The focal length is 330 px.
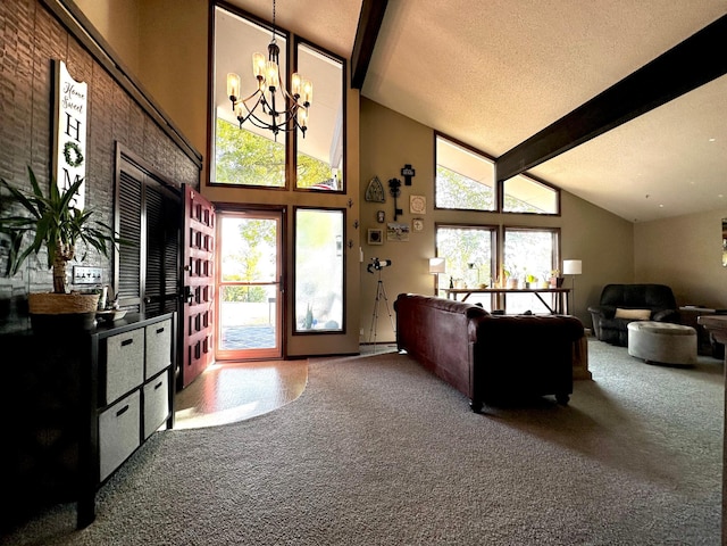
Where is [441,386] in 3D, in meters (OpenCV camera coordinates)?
(0.74, 1.08, 3.18)

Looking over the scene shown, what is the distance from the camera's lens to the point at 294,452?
199cm

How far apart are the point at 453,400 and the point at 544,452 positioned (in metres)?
0.88

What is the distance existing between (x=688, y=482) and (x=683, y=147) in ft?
13.7

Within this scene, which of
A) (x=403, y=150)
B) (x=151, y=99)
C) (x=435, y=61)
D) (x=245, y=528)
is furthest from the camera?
(x=403, y=150)

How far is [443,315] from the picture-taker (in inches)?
122

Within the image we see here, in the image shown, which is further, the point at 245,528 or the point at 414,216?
the point at 414,216

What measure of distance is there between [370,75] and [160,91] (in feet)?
8.95

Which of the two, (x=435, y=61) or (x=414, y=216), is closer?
(x=435, y=61)

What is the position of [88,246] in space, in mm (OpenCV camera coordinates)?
(-1598, -155, 1926)

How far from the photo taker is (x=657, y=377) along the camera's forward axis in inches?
138

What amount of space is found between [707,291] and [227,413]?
23.6 feet

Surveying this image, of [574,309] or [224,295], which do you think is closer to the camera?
[224,295]

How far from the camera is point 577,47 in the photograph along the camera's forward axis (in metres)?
3.16

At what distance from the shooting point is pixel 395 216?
528cm

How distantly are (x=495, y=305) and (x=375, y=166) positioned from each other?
311 centimetres

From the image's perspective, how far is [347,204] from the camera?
4547 mm

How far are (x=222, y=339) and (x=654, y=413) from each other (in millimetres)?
4435

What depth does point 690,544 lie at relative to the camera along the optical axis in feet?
4.24

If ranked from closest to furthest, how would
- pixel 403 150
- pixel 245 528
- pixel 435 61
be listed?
pixel 245 528 → pixel 435 61 → pixel 403 150

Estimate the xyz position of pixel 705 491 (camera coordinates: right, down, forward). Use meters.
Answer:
(1.67, 1.06, 1.61)

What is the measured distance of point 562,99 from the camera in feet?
12.7

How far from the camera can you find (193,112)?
4145 millimetres
